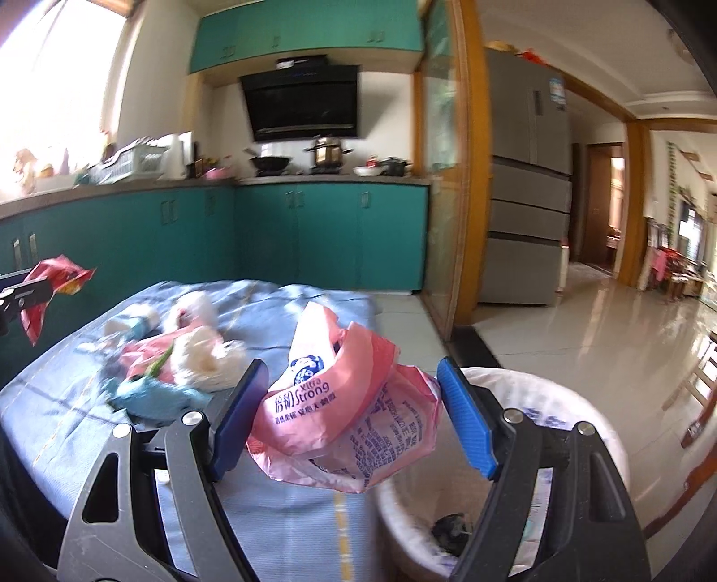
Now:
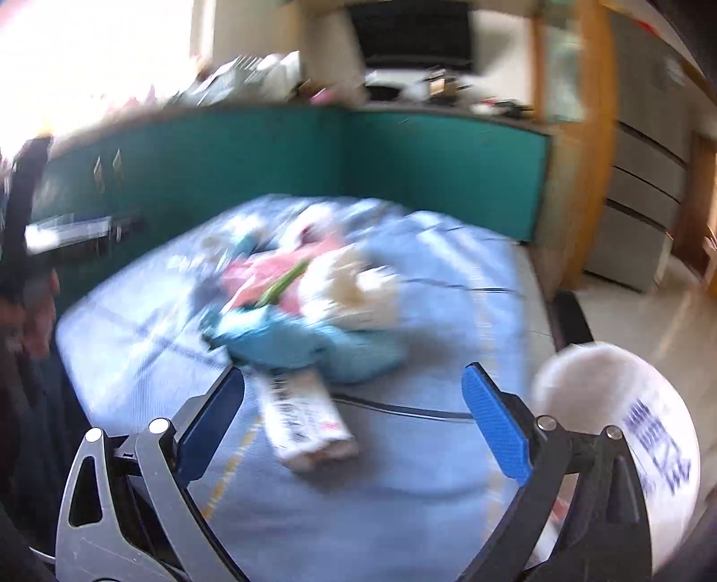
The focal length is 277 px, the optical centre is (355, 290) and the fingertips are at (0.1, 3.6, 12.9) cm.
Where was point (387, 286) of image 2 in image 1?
[229, 355]
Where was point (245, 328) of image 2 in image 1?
[131, 391]
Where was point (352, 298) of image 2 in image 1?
[206, 367]
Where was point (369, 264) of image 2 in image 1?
[220, 340]
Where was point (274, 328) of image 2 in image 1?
[151, 391]
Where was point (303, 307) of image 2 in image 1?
[175, 376]
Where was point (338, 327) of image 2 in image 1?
[196, 390]
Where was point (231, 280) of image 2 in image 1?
[126, 359]
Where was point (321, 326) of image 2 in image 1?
[185, 390]
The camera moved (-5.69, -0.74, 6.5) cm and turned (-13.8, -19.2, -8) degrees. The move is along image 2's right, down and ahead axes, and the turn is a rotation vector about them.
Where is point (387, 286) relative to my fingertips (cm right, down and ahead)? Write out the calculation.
Same point in image 1: (229, 355)
Lens distortion: too large to triangulate
Depth ≈ 20.1 cm
Right of the camera = (x - centre x) · depth / focal length = (387 - 355) · 20.1 / 277 = 2.3 cm
Down from the camera = (y - centre y) · depth / focal length = (286 - 290) · 20.1 / 277 = -0.3 cm
From the fingertips = (right, down, depth) - fingertips = (2.3, -0.3, 20.1) - (0.1, 3.6, 12.9) = (2.2, -3.9, 7.2) cm
Is that point where the fingertips would close? no
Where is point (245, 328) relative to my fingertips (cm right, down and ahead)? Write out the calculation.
Same point in image 1: (131, 391)
Lens distortion: too large to triangulate
Depth ≈ 15.5 cm
Right of the camera ≈ -6.6 cm
Down from the camera ≈ 2.3 cm
From the fingertips = (right, down, depth) - fingertips = (-6.6, 2.3, 15.5) - (0.1, 3.6, 12.9) = (-6.7, -1.3, 2.6) cm
Is that point where the fingertips would close? no
